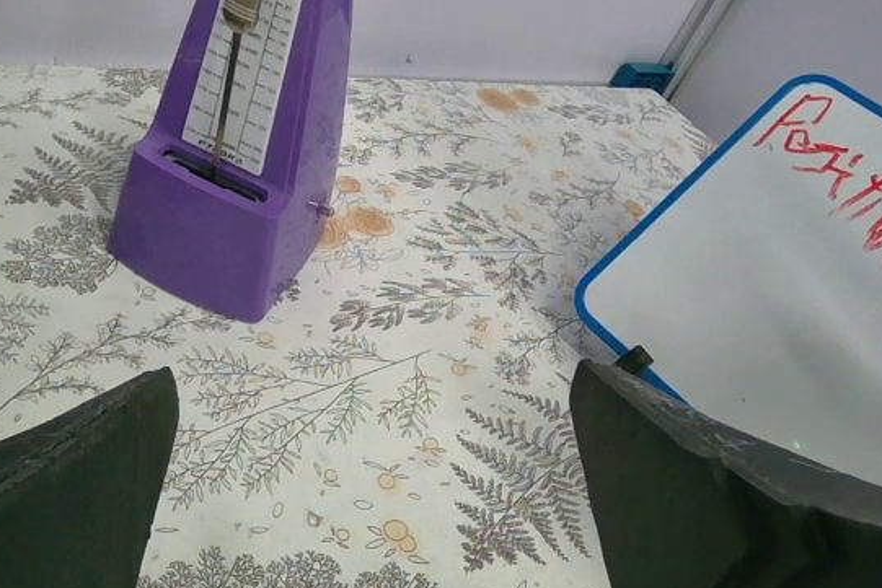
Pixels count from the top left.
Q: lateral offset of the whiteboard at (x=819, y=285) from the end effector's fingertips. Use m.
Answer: It comes to 0.25 m to the right.
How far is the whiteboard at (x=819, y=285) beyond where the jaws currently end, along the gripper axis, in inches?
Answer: Something like 7 in.
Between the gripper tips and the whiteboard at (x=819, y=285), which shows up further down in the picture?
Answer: In the picture, the gripper tips appear further down.
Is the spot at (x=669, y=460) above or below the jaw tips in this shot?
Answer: In the shot, the spot at (x=669, y=460) is below the jaw tips.
